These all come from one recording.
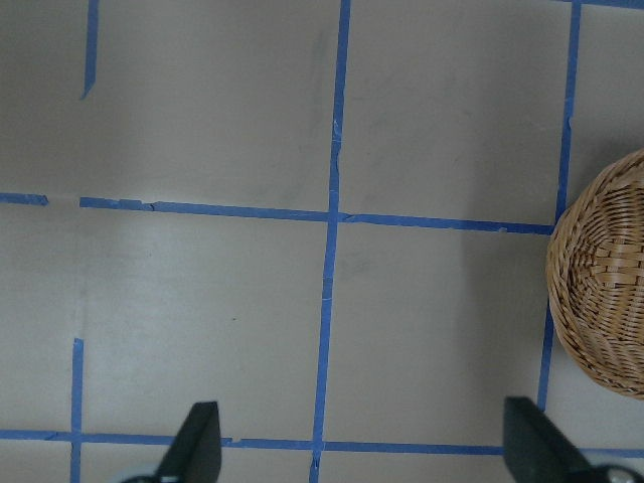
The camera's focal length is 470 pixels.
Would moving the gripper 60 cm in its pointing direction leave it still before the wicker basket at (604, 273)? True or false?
false
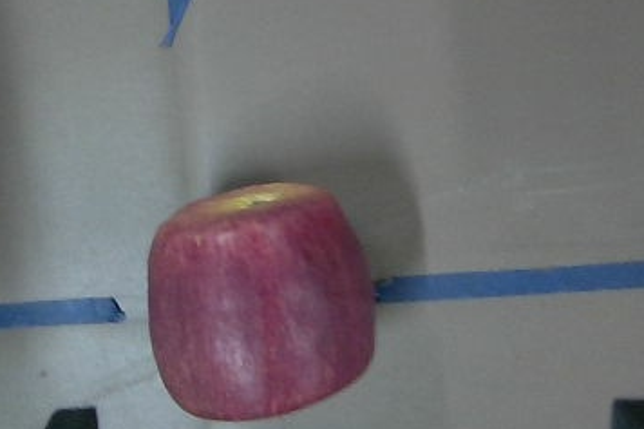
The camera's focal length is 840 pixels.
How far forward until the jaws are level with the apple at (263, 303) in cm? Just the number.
9.8
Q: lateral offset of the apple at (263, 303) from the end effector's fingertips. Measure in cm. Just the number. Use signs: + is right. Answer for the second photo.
-2.0
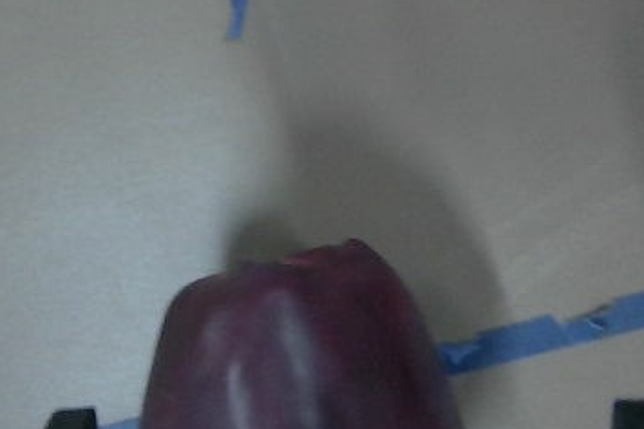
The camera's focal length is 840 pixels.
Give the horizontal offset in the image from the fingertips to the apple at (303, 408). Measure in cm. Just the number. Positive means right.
-0.9
